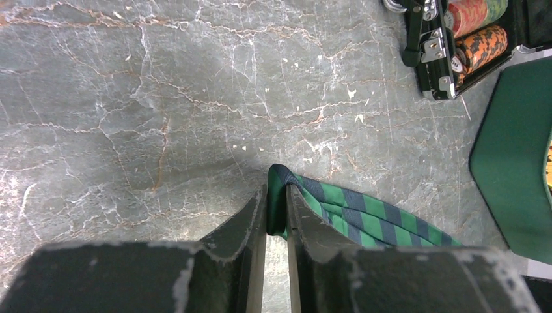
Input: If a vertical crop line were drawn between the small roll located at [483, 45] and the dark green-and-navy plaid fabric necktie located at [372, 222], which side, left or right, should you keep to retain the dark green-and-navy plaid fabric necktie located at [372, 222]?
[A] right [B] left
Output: B
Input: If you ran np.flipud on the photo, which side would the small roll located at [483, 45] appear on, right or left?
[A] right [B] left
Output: A
